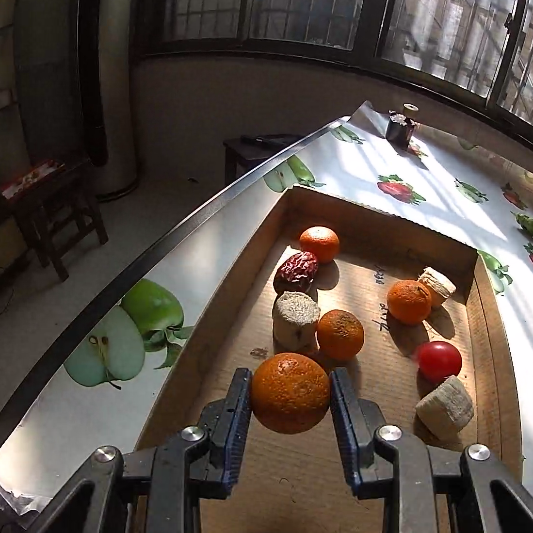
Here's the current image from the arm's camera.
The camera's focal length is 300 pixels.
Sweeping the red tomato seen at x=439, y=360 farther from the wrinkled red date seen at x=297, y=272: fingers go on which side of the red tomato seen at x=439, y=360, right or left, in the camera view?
left
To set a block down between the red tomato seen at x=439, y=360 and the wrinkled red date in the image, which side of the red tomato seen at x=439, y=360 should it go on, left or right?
left
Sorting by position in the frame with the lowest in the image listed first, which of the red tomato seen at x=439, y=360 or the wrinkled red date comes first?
the red tomato
